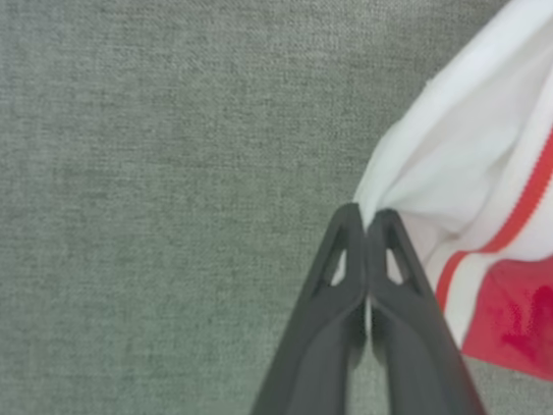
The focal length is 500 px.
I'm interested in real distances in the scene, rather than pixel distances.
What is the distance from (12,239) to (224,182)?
5.7cm

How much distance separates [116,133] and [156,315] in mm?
50

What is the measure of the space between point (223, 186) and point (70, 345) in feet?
0.195

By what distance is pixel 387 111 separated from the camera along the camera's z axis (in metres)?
0.132

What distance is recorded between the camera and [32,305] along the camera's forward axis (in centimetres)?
14.7

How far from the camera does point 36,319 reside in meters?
0.148

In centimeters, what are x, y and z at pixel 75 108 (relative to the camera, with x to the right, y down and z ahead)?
(-5.1, -2.6, 13.9)

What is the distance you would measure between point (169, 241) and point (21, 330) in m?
0.046

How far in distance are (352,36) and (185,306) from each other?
0.086 metres

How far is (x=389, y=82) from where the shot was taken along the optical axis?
13.1cm

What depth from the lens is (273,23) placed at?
132 mm

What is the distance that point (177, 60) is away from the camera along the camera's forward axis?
0.444 ft

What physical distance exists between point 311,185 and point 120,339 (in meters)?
0.066

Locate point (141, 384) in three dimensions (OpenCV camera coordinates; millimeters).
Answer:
(-36, 49, 150)

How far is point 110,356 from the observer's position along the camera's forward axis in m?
0.149

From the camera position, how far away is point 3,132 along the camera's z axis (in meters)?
0.142

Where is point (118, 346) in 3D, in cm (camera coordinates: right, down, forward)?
(-4.2, 3.7, 14.8)

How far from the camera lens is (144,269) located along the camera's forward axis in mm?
144
